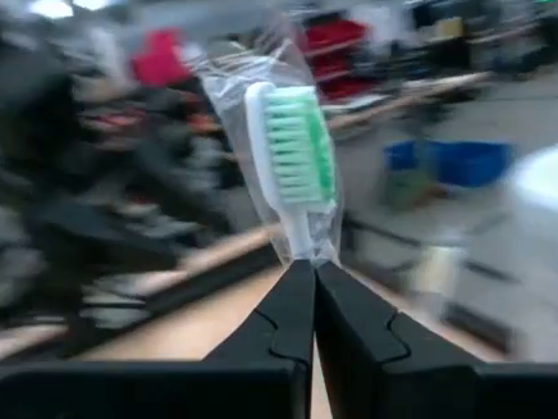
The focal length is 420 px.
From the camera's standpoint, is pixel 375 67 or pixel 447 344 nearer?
pixel 447 344

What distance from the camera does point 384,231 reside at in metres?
2.629

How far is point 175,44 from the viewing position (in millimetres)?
2029

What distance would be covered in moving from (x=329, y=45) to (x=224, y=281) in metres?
3.621

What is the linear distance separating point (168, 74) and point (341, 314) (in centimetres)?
215.8

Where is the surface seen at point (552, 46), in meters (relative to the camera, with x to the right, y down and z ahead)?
(2.854, -1.701, 4.338)

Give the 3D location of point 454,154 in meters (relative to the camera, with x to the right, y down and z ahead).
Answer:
(1.258, -0.395, 2.986)

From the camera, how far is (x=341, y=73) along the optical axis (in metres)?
3.878

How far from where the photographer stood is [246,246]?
0.723 metres

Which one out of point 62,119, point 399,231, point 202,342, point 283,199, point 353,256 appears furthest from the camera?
point 399,231

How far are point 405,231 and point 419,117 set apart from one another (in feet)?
2.926

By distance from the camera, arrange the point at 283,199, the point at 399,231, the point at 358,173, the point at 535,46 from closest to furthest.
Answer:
the point at 283,199
the point at 399,231
the point at 358,173
the point at 535,46

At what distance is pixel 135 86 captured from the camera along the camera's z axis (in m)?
2.011

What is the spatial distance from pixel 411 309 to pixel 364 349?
0.437 m

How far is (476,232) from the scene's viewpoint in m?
2.305

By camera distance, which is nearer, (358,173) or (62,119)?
(62,119)

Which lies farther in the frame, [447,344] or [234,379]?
[447,344]

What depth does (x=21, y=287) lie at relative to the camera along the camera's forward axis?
8.63 inches

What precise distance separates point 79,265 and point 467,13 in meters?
5.076

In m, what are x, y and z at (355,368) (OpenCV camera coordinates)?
(0.013, 0.027, 0.070)

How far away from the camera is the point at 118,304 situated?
0.607 meters

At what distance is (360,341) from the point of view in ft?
0.217

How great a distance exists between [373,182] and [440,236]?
1.212m
